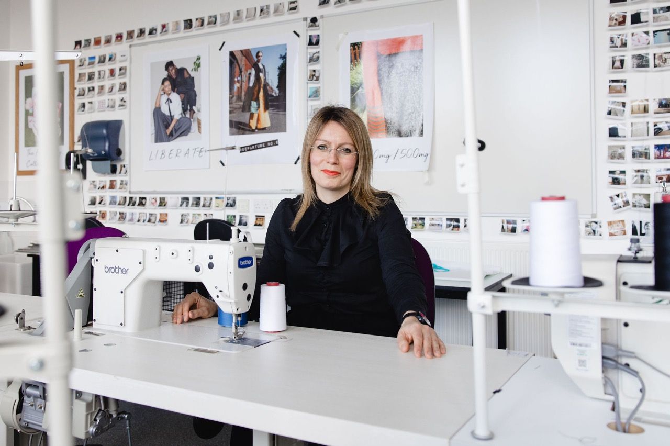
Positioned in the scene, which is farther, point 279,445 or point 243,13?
point 243,13

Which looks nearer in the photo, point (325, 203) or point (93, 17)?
point (325, 203)

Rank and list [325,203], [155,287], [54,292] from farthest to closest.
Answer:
[325,203], [155,287], [54,292]

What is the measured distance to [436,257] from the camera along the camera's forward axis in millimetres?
3232

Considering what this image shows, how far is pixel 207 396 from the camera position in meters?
1.11

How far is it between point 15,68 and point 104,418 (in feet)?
15.2

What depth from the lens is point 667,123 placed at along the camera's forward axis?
8.97 feet

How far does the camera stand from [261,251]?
2355 millimetres

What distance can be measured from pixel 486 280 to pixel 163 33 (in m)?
3.07

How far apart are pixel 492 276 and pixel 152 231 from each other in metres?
2.64

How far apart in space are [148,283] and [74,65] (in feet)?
12.3

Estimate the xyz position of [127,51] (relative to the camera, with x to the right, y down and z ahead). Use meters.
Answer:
(-1.65, -1.36, 4.41)

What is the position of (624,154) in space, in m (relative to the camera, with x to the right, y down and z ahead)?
(1.47, -0.35, 2.81)

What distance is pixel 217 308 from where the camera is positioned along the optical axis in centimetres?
187

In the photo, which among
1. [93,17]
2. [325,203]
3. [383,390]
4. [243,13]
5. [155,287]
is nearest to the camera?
[383,390]

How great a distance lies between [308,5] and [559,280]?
315 centimetres

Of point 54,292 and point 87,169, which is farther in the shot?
point 87,169

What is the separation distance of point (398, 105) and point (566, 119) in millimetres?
947

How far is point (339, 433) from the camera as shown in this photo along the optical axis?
98cm

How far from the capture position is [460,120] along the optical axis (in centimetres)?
320

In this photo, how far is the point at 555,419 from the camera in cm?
98

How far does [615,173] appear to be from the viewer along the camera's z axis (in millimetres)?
2834

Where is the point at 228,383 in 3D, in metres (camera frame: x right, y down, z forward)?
(-0.23, 0.34, 1.18)
